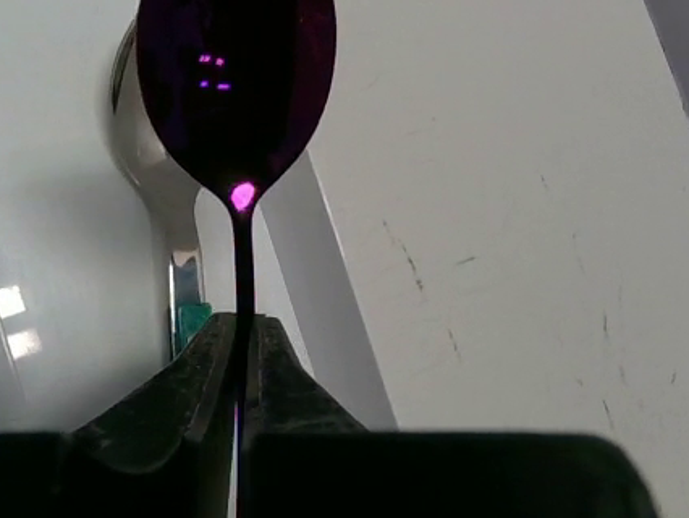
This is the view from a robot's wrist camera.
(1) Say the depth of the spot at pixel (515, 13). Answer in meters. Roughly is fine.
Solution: 0.35 m
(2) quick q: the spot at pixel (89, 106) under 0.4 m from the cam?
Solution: Yes
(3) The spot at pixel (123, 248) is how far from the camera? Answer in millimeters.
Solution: 193 mm
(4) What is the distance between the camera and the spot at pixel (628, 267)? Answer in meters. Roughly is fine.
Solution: 0.36 m
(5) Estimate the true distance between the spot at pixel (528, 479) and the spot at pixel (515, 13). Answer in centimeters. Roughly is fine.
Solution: 36 cm
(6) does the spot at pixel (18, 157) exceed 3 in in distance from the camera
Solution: Yes
